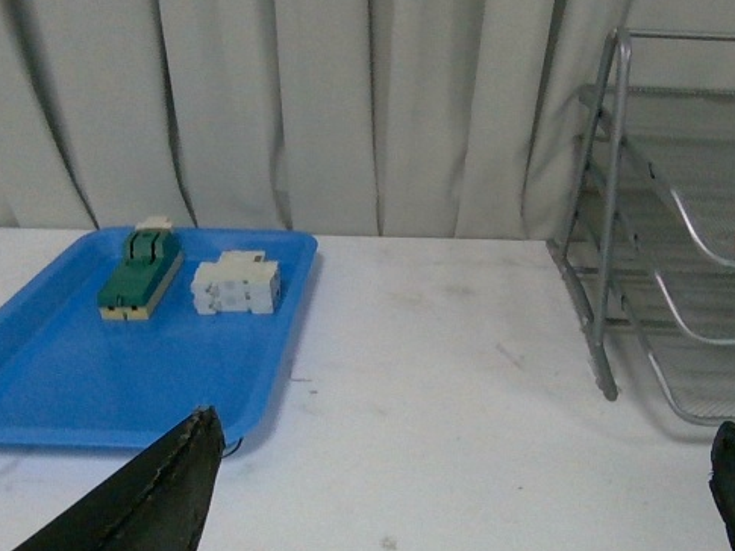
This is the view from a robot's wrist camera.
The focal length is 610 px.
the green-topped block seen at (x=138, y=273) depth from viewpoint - 60.6 cm
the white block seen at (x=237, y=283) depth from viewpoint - 57.8 cm
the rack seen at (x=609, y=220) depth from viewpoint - 48.4 cm
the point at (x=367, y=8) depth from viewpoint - 58.9 cm
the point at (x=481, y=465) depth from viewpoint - 42.5 cm
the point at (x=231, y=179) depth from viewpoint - 70.0 cm
